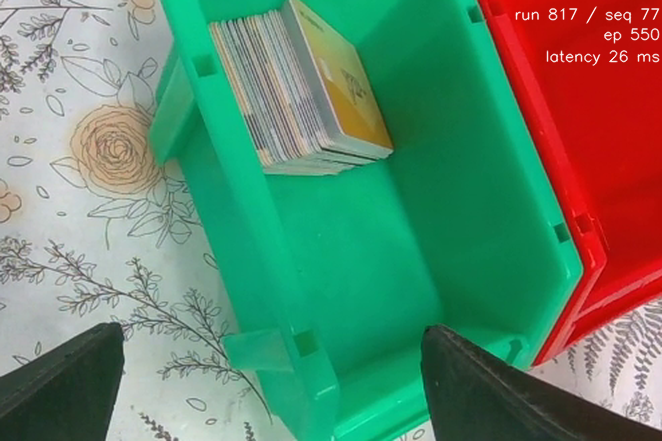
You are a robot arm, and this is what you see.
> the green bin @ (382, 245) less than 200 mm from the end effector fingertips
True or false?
true
